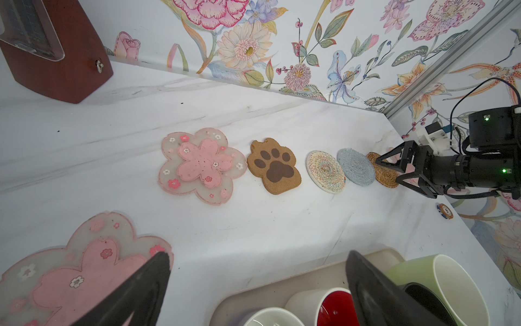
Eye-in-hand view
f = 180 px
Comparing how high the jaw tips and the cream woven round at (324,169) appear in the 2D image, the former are lower.
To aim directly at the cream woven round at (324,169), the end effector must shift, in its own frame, down.
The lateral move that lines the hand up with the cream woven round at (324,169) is 16.0 cm to the right.
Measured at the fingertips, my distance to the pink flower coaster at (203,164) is 25.5 cm.
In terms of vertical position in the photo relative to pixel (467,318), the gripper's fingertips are further up.
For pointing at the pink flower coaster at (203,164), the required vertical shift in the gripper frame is down.
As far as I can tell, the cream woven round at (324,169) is 42.8 cm from the camera.
